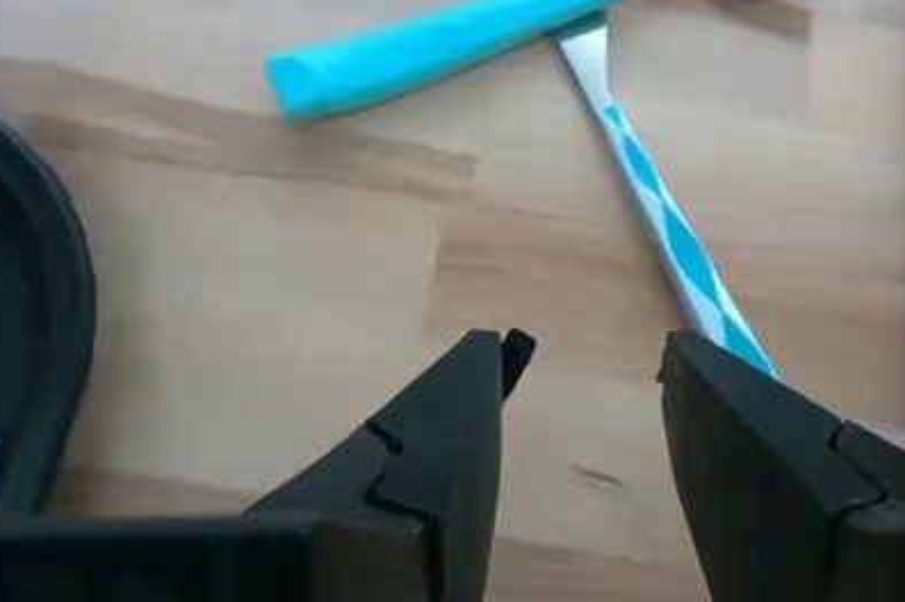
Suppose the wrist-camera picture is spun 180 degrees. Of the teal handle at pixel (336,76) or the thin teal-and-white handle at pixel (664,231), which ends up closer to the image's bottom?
the teal handle

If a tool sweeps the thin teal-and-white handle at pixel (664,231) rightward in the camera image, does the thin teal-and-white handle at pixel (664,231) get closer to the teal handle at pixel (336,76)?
no

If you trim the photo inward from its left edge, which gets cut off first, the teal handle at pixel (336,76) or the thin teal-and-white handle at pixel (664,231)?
the teal handle

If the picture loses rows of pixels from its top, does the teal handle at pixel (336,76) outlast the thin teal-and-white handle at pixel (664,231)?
no

